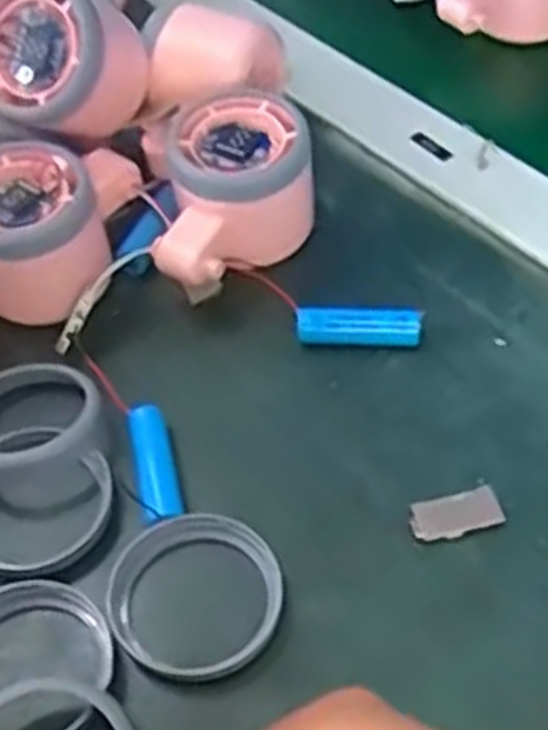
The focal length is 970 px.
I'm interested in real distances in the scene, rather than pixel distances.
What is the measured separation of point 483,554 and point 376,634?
4.9cm

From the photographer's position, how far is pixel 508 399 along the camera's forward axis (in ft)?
1.216

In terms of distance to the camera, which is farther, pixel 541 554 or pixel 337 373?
pixel 337 373

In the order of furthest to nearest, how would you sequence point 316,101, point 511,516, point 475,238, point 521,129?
point 521,129 > point 316,101 > point 475,238 > point 511,516

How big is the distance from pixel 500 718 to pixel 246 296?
0.205 m

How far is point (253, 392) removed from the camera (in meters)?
0.386

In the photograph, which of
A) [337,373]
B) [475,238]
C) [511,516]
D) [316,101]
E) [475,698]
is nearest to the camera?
[475,698]

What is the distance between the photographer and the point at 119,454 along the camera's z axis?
364 millimetres

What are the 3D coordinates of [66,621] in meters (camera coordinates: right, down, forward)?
(-0.071, 0.088, 0.330)

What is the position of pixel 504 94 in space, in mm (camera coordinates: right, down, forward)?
(129, -150, 549)

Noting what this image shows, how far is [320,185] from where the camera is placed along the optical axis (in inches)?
17.67

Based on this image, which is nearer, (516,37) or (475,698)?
(475,698)

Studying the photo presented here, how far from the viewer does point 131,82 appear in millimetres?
446

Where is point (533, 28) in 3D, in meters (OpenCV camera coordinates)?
(0.133, -0.171, 0.505)

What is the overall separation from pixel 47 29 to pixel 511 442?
0.803 feet

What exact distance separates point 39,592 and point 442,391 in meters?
0.168

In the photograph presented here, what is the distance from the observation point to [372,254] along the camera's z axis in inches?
16.71

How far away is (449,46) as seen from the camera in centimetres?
52.8

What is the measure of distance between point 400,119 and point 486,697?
27.6 centimetres

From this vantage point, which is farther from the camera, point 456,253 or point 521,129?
point 521,129

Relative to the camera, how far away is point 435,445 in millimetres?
364

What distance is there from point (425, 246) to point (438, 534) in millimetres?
141

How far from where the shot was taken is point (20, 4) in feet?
1.322
